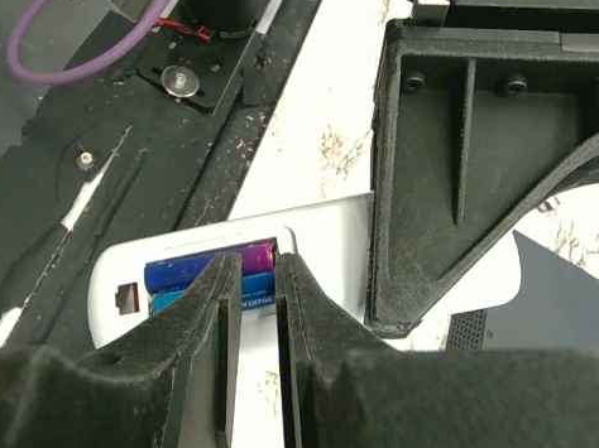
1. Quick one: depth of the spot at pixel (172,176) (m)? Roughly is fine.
~0.37 metres
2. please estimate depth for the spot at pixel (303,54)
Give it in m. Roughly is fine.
~0.46 metres
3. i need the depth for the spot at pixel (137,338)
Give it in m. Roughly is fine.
~0.08 metres
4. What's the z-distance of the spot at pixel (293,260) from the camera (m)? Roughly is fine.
~0.13 metres
